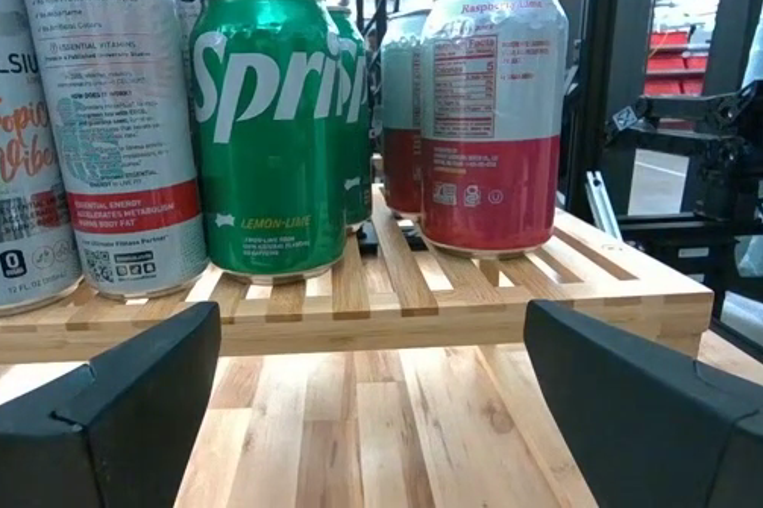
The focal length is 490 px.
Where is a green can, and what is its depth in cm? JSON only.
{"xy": [354, 65], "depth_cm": 26.0}
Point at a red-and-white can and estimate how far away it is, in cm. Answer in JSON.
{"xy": [401, 40], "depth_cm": 28.6}
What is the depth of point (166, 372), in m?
0.079
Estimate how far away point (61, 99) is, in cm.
18.9
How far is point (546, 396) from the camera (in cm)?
9.8
